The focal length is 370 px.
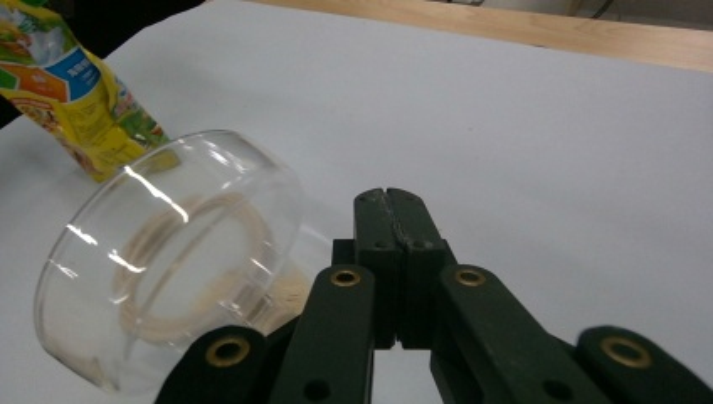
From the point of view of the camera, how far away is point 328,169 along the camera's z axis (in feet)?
1.047

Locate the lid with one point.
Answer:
(169, 278)

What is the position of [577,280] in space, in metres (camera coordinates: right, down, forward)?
(0.135, 0.048, 0.221)

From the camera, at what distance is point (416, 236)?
0.084 metres

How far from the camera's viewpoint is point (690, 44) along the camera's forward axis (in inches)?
13.38

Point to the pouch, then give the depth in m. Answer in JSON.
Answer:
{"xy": [76, 93], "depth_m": 0.278}

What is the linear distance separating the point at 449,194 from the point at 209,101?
0.297 meters

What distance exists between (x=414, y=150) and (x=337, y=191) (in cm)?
7.4

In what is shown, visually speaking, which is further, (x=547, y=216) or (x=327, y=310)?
(x=547, y=216)

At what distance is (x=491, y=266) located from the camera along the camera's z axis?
23.8cm

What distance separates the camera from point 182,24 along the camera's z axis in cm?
55.3

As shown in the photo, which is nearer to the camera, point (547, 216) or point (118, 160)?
point (547, 216)

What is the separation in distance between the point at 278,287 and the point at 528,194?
19.2cm

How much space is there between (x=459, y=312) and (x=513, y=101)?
301mm

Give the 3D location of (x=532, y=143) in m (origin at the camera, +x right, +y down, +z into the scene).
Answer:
(0.139, -0.045, 0.288)

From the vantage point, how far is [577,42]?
0.373m

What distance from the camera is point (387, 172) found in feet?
0.993

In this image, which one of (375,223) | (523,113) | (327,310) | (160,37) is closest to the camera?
(327,310)

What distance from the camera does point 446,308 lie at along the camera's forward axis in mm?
69
